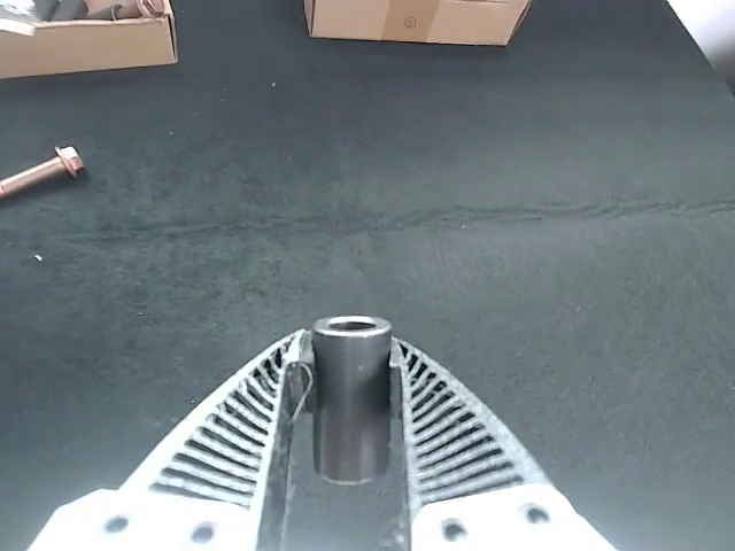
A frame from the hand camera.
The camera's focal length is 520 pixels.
Prompt: Work out how far the bolt located at [40, 172] is from the camera's viewpoint.
[A] 0.155 meters
[B] 0.334 meters
Response: [B]

Prompt: How far is the dark metal sleeve located at [350, 396] from me, looking through this camera?
[A] 0.127 meters
[B] 0.073 meters
Response: [A]

Prompt: Checking: how far is the point at [173, 421] from my camera right now?
[A] 0.282 meters
[B] 0.155 meters
Response: [A]

Prompt: Would you say the point at [323, 312] sits under 0.25 meters away from the camera?
[A] No
[B] Yes
Response: [A]

Prompt: How far is the dark metal sleeve located at [350, 396] to the bolt located at [40, 172]?
[A] 0.304 meters
[B] 0.217 meters
Response: [A]

